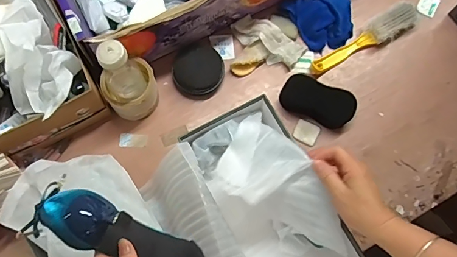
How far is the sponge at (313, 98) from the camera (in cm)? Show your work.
Opposite edges: (282, 87), (354, 116)
Actual size across the view: about 13.6 cm
Size in the image = sqrt((354 - 282)^2 + (116 - 87)^2) = 78 px
Focal length: about 380 px
Distance from the camera = focal length * actual size / size in the image = 380 * 13.6 / 78 = 66.3 cm
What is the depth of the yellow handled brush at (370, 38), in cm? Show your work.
Opposite edges: (311, 73), (416, 9)
Actual size across the view: about 22.7 cm
Size in the image = sqrt((416 - 311)^2 + (73 - 9)^2) = 123 px
Distance from the camera = focal length * actual size / size in the image = 380 * 22.7 / 123 = 70.1 cm
